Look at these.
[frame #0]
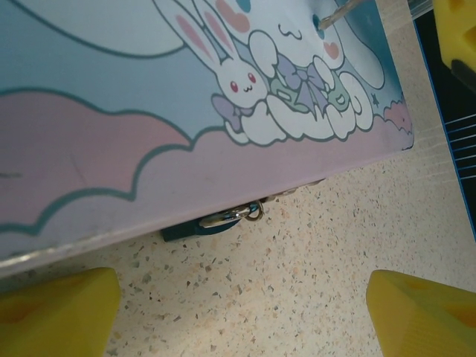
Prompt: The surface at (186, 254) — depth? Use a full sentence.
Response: In this image, the depth of the surface at (186, 254) is roughly 12.5 centimetres.

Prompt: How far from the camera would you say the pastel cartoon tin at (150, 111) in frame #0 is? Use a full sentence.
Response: The z-distance from the camera to the pastel cartoon tin at (150, 111) in frame #0 is 4.1 centimetres.

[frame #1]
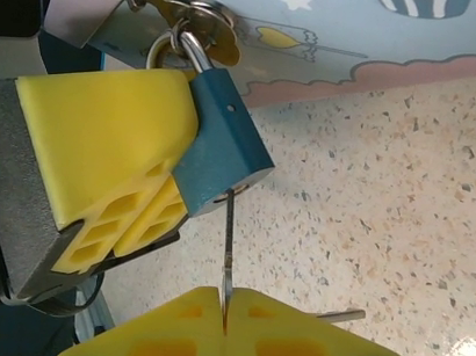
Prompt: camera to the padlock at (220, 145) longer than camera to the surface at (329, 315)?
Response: nope

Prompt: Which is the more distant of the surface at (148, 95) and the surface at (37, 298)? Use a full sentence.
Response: For the surface at (148, 95) versus the surface at (37, 298), the deeper object is the surface at (37, 298).

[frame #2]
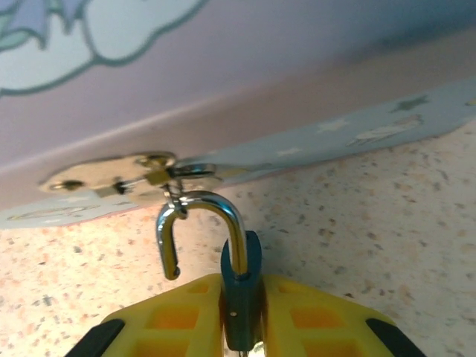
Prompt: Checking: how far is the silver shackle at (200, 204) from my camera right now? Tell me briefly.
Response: The silver shackle at (200, 204) sits 7.1 centimetres from the camera.

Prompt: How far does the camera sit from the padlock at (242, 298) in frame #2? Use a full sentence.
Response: The scene depth at the padlock at (242, 298) in frame #2 is 7.7 centimetres.

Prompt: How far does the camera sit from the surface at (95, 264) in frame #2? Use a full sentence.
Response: In camera coordinates, the surface at (95, 264) in frame #2 has a depth of 12.0 centimetres.

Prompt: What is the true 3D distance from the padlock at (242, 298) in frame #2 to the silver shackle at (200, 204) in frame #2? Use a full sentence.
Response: The distance of the padlock at (242, 298) in frame #2 from the silver shackle at (200, 204) in frame #2 is about 2.8 centimetres.

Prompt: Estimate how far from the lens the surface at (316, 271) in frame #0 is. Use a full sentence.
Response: From where the picture was taken, the surface at (316, 271) in frame #0 is about 18.1 centimetres away.

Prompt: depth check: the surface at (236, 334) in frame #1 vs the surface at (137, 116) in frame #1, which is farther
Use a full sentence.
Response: Between the surface at (137, 116) in frame #1 and the surface at (236, 334) in frame #1, the one that lies farther from the camera is the surface at (137, 116) in frame #1.

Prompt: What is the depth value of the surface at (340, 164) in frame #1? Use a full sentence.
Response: The surface at (340, 164) in frame #1 has a depth from the camera of 18.9 centimetres.

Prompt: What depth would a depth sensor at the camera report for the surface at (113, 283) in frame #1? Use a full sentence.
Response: Measured from the camera, the surface at (113, 283) in frame #1 is 55.7 centimetres away.

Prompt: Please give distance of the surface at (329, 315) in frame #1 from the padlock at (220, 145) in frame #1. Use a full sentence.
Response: From the surface at (329, 315) in frame #1 to the padlock at (220, 145) in frame #1 it is 12.6 centimetres.

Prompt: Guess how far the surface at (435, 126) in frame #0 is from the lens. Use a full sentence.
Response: Looking through the camera, the surface at (435, 126) in frame #0 is about 47.9 centimetres away.

